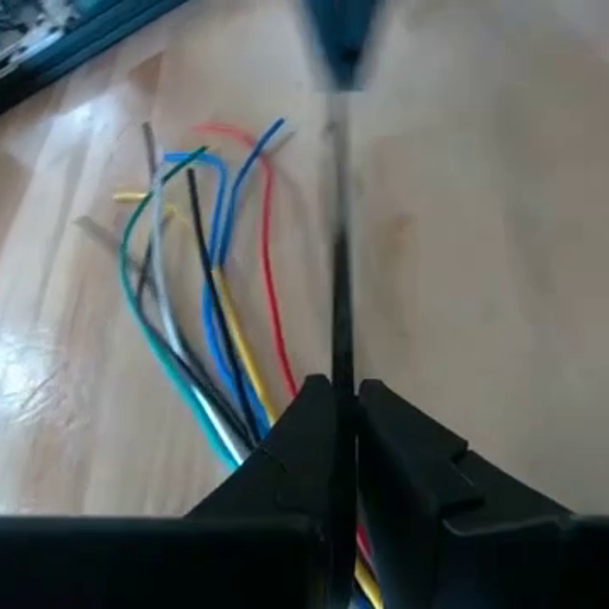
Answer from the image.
gap fingertips the ziptie seen at <335, 254> ... 6.6 cm
